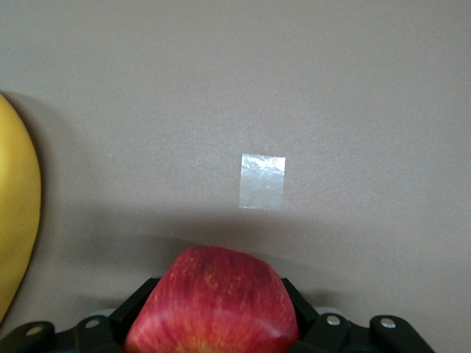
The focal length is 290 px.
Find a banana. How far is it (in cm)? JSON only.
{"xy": [20, 176], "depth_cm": 13.6}
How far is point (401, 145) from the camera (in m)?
0.16
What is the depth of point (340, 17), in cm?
16.3
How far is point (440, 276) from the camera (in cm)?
15.6
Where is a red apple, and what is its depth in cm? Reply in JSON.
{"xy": [219, 301], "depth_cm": 8.7}
